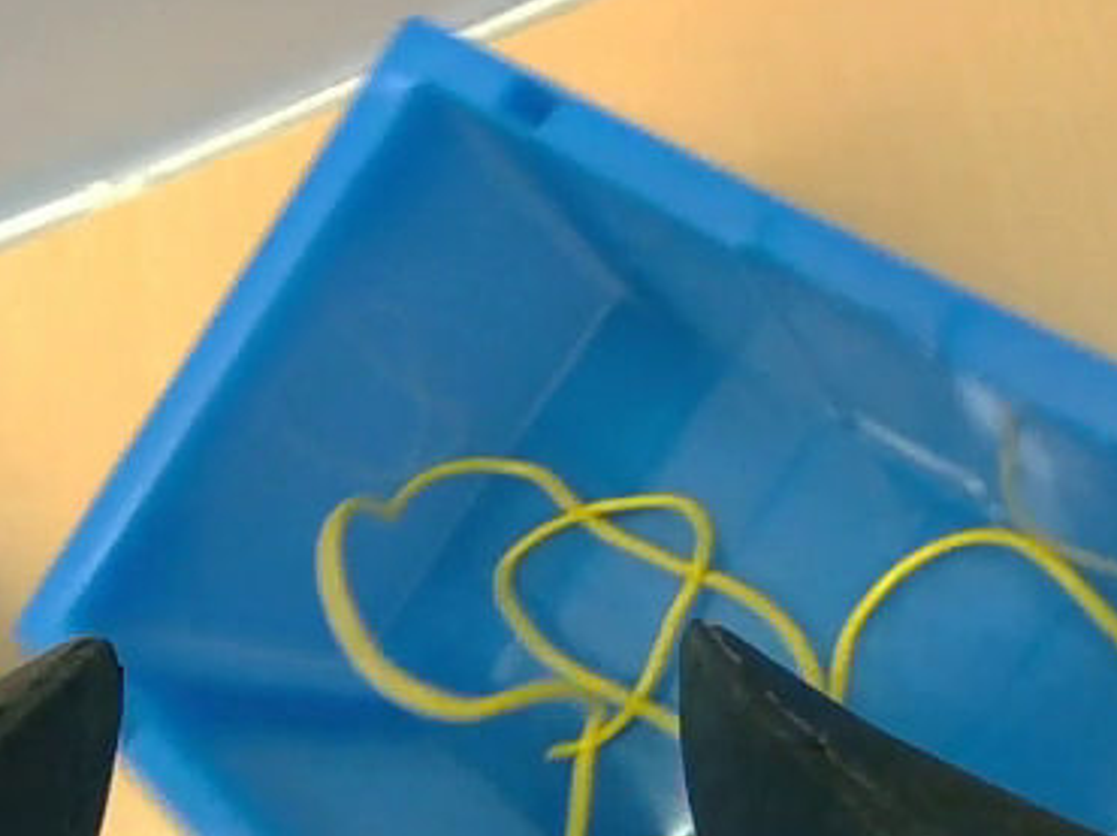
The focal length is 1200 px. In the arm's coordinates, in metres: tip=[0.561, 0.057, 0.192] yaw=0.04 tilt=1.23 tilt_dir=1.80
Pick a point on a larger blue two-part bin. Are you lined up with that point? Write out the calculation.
Larger blue two-part bin: at (496, 273)
Where the gripper would land, going straight down: (745, 763)
Gap right in the image ≈ -0.033 m
Gap up in the image ≈ 0.110 m
Image right, in the arm's axes = (cos(yaw), sin(yaw)) = (cos(0.04), sin(0.04)) = (0.999, 0.040)
Image up, in the arm's axes = (-sin(yaw), cos(yaw)) = (-0.040, 0.999)
Move = gap right * image right + gap up * image up = -0.033 * (0.999, 0.040) + 0.110 * (-0.040, 0.999) = (-0.037, 0.109) m
Goal = tip + move = (0.561, 0.057) + (-0.037, 0.109) = (0.524, 0.166) m
Distance to move = sqrt((-0.037)^2 + 0.109^2) = 0.115 m
Lined up (within 0.02 m)? 0.115 >= 0.02, so no
